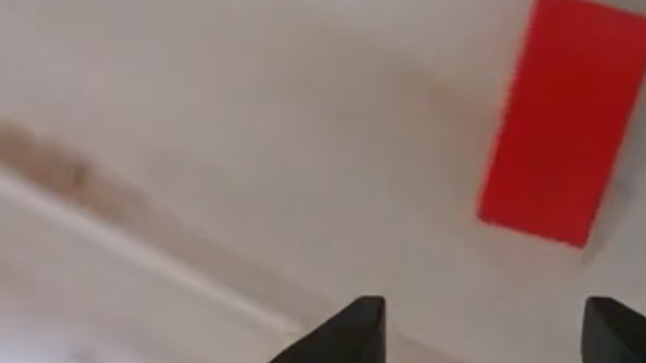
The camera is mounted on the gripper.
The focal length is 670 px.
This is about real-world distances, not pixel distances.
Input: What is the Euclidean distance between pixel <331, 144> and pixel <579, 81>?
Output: ~7.1 cm
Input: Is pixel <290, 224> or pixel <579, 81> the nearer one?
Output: pixel <579, 81>
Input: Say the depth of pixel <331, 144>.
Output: ~19.0 cm
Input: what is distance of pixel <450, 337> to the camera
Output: ~19.6 cm
